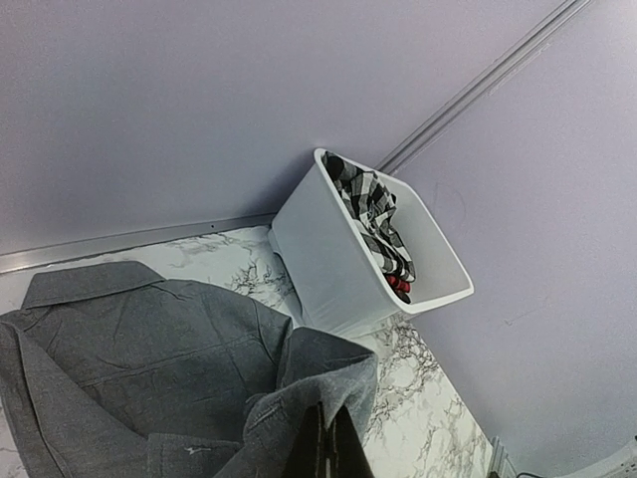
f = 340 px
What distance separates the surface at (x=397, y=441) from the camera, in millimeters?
Around 475 mm
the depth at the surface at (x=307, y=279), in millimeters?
Around 492 mm
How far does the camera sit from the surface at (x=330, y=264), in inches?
Around 17.8 in
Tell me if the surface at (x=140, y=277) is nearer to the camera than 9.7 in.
No
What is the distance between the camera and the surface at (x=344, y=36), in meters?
Around 0.313 m
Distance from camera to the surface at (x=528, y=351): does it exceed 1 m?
No
